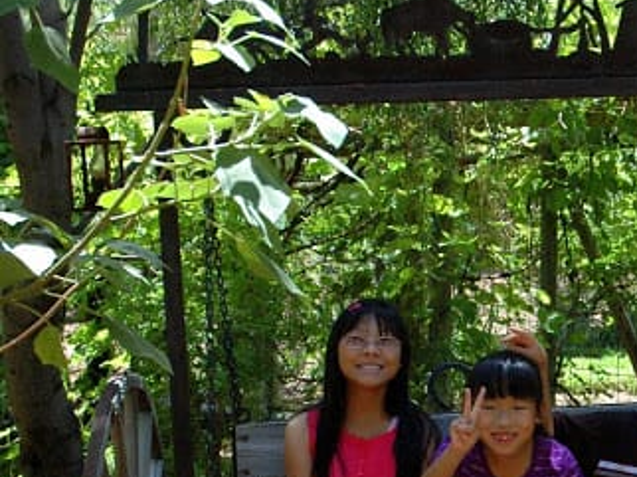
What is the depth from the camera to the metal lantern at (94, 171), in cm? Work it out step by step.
Opposite edges: (87, 126), (87, 217)
Real span across the view ≈ 30.6 cm
Span in pixels = 217 − 126 = 91 px
Focal length ≈ 1550 px
Distance from the camera = focal length × real span / span in pixels = 1550 × 30.6 / 91 = 521.2 cm
